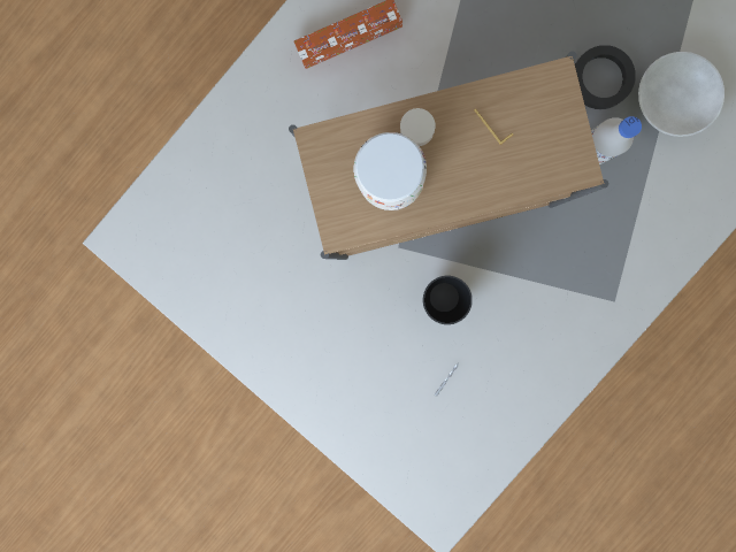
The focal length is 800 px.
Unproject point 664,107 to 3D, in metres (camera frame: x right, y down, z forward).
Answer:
(0.526, -0.299, 1.413)

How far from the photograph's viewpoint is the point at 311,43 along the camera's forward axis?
1.406 meters

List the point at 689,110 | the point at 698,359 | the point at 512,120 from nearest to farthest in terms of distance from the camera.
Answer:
the point at 512,120 < the point at 689,110 < the point at 698,359

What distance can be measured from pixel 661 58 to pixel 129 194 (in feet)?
3.211

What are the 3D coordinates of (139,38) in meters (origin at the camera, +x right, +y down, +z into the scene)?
(-0.603, -0.628, 2.103)

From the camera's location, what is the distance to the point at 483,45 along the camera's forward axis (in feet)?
4.690

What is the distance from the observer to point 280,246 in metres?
1.452

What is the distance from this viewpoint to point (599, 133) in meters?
1.278

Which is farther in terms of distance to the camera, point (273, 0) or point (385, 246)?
point (273, 0)

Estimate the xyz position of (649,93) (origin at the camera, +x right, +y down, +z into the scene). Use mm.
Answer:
(498, -323, 1409)

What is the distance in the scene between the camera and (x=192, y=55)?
2098 millimetres

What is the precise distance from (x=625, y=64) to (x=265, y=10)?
41.37 inches

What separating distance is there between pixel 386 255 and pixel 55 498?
1279 mm

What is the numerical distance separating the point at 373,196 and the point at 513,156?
224mm

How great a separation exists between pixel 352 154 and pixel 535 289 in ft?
1.721

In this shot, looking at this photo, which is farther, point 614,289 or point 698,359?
point 698,359

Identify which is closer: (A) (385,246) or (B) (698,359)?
(A) (385,246)

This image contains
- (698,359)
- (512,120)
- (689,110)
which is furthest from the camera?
(698,359)

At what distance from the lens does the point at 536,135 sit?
1.052 meters

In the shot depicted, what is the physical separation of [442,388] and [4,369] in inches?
51.64

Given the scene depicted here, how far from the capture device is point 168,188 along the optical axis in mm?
1460

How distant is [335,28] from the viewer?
4.604 feet

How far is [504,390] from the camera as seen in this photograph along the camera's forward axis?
4.720 feet
